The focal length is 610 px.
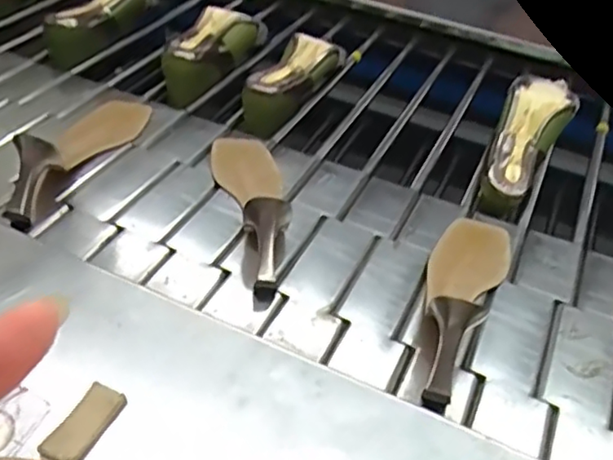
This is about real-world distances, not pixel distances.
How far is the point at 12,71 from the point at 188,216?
43.4 centimetres

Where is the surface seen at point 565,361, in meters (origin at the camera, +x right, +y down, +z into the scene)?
(0.237, 0.120, 0.561)

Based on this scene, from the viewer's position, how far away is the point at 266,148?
772 millimetres

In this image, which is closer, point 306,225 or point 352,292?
point 352,292

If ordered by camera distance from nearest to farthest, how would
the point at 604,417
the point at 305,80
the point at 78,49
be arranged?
the point at 604,417 < the point at 305,80 < the point at 78,49

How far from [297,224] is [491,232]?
21.6 cm

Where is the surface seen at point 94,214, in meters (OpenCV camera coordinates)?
(-0.231, -0.016, 0.669)

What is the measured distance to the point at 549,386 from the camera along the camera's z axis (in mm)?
540

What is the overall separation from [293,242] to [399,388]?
0.660ft

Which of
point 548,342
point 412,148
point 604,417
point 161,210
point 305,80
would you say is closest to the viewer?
point 604,417

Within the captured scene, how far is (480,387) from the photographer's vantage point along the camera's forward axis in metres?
0.537

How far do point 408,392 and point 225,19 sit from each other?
0.643 metres

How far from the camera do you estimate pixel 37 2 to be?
106.2cm

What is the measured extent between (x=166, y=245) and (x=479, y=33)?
0.678m

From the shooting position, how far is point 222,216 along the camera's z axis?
68.2 centimetres

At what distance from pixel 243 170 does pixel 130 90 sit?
10.45 inches

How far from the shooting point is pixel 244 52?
37.39 inches

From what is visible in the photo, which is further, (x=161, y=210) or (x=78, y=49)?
(x=78, y=49)

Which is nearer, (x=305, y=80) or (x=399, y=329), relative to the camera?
(x=399, y=329)

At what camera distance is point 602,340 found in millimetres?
586

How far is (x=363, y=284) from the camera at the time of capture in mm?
614

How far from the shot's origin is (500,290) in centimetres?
62.3

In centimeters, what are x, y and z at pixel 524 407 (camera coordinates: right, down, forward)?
(18.6, 15.2, 52.4)
